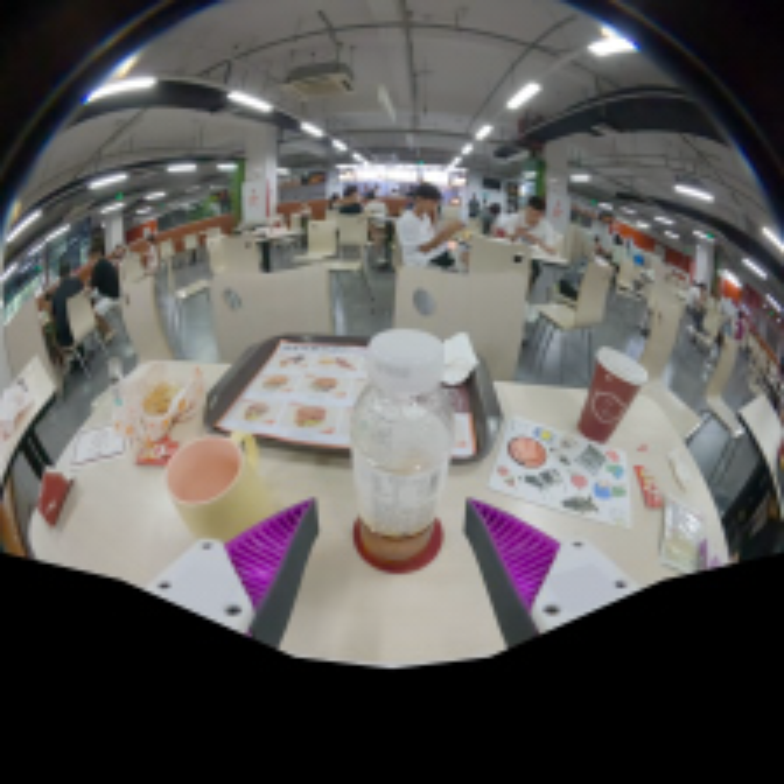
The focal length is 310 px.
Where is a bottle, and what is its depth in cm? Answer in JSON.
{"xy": [404, 421], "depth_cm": 16.1}
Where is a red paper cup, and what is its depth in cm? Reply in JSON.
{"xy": [617, 379], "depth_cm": 32.6}
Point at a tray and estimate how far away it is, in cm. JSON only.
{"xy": [484, 407], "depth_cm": 40.7}
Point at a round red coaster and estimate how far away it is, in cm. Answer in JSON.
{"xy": [435, 540], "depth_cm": 27.5}
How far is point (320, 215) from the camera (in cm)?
612.0
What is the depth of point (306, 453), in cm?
37.1
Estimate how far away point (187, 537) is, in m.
0.248
